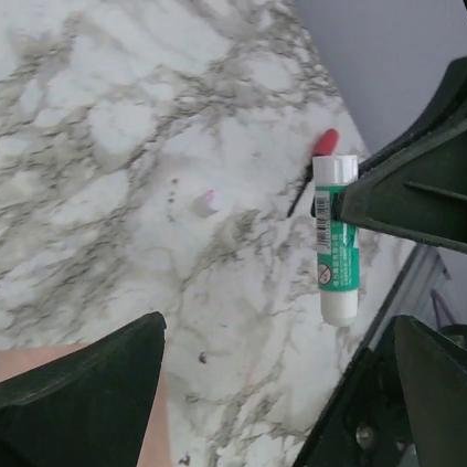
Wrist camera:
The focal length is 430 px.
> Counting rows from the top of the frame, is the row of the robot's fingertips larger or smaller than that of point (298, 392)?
smaller
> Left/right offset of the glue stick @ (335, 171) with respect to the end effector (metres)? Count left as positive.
-0.023
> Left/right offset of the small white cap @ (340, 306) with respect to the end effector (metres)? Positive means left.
-0.026
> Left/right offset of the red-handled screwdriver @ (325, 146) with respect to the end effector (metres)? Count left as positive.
-0.041
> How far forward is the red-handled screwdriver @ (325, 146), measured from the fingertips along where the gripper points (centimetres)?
39.8
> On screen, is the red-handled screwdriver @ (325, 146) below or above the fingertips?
above
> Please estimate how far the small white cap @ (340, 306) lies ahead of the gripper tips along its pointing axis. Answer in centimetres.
3.5
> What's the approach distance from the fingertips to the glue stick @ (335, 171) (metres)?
0.075
